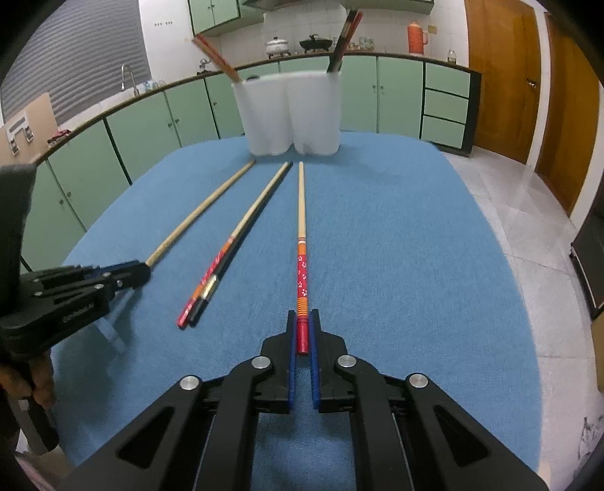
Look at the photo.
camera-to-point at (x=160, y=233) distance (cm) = 22.3
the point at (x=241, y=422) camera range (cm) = 5.0
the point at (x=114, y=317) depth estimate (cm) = 14.9
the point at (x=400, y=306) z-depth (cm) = 13.7
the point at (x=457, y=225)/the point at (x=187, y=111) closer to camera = point at (x=457, y=225)
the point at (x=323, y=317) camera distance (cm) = 13.9
